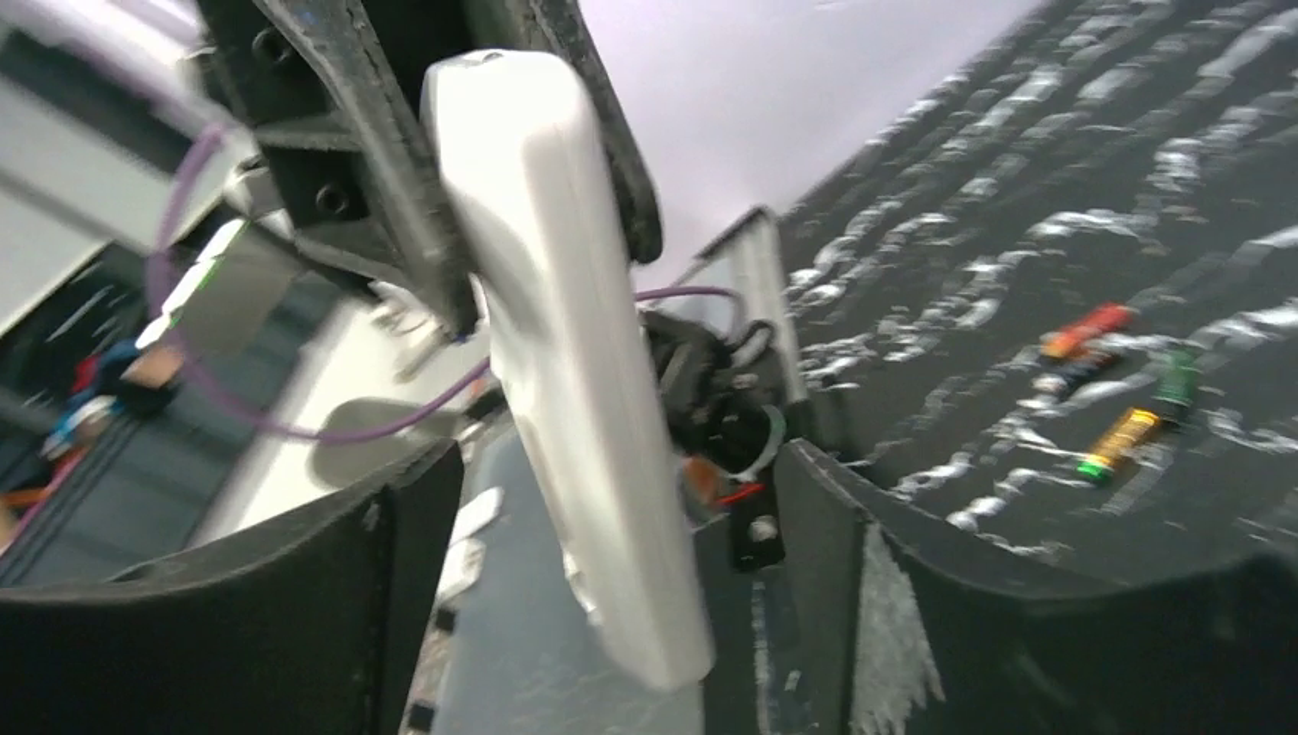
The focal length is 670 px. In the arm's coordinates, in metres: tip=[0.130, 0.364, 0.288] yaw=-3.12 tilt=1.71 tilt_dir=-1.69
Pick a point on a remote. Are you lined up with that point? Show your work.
Remote: at (567, 337)
Spot straight below the gripper: (615, 452)
Error right in the image ~ 0.032 m (as if seen from straight overhead; perspective puts the point's pixel left of the landing spot)
Error up in the image ~ -0.026 m (as if seen from straight overhead; perspective puts the point's pixel above the landing spot)
Image right, in the arm's axes = (cos(yaw), sin(yaw)) = (cos(-3.12), sin(-3.12)) = (-1.000, -0.022)
Image up, in the arm's axes = (-sin(yaw), cos(yaw)) = (0.022, -1.000)
Move = error right * image right + error up * image up = 0.032 * (-1.000, -0.022) + (-0.026) * (0.022, -1.000) = (-0.033, 0.025) m
Goal = tip + move = (0.130, 0.364) + (-0.033, 0.025) = (0.097, 0.389) m
Length of the move = sqrt((-0.033)**2 + 0.025**2) = 0.041 m
Lined up (within 0.02 m)? 0.041 >= 0.02, so no
